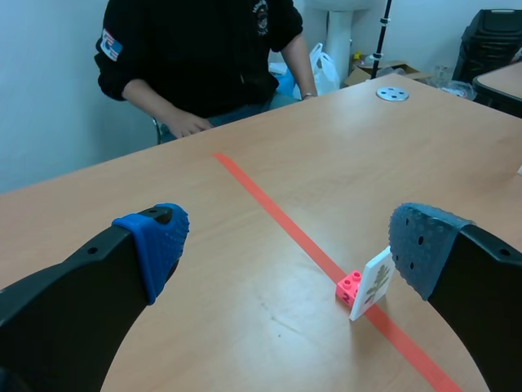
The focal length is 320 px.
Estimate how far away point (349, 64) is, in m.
2.562
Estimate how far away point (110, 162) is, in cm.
58.5
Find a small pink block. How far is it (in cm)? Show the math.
Pixel: (348, 287)
Endpoints: (343, 300), (351, 272)
Size in the image = √((351 - 343)² + (300 - 272)²) = 29 px
Physical size ≈ 3.3 cm
Depth = focal length × physical size / size in the image = 320 × 3.3 / 29 = 36.4 cm
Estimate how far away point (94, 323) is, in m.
0.080
